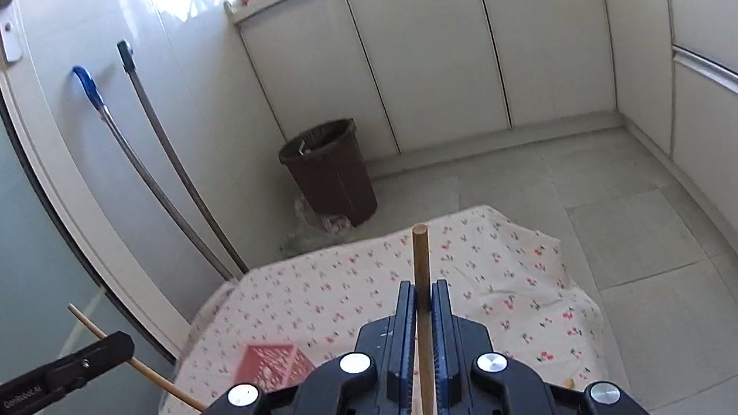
Of the cherry-print cloth at (506, 273) and the dark bin at (324, 160), the more remote from the camera is the dark bin.
Measured point to point, the cherry-print cloth at (506, 273) and the dark bin at (324, 160) are 700 millimetres apart.
The dark bin at (324, 160) is roughly 215 millimetres across.
